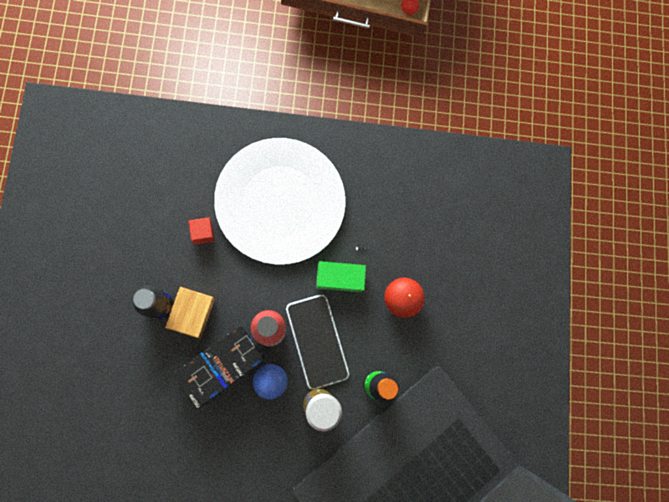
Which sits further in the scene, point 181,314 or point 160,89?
point 160,89

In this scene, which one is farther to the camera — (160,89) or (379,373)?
(160,89)

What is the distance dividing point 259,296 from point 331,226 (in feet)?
0.58

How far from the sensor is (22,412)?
91.5cm

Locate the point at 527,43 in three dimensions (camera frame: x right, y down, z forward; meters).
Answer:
(0.756, -0.815, 2.192)

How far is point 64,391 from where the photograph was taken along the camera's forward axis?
3.041 ft

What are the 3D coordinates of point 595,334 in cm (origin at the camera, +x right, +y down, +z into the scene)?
(93.8, 29.9, 200.6)

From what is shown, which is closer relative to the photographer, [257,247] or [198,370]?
[198,370]

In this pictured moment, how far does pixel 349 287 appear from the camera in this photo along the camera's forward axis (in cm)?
96.2

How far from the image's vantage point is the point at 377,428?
0.95 meters

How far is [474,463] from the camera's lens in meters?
0.95

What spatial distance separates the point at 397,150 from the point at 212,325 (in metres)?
0.47

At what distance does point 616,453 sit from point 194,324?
5.499 ft

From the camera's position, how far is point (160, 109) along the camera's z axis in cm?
102.8

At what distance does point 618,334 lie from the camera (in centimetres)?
201.3

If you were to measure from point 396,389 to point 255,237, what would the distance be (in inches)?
14.15

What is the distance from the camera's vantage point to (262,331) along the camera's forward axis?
0.81m
